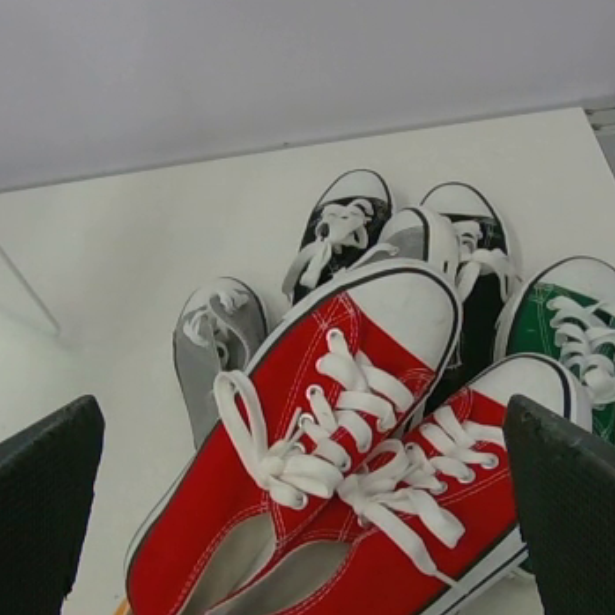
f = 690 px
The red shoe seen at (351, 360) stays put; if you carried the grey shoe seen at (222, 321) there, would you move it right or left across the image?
right

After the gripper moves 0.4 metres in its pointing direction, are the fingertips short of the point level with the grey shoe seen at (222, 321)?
No.

